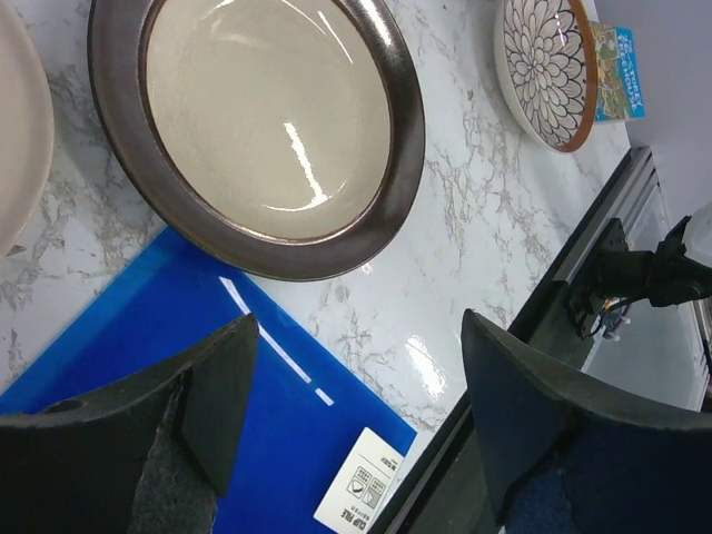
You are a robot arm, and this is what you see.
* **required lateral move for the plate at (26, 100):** left
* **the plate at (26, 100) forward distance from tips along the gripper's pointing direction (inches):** 4.2
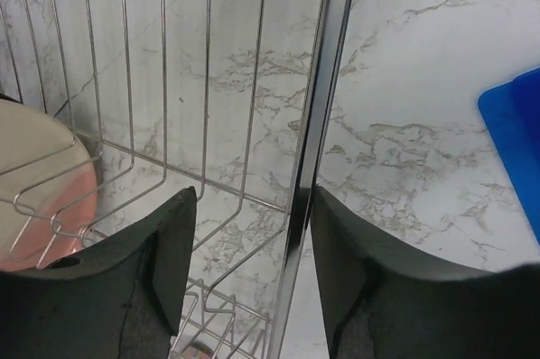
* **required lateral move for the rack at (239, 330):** left
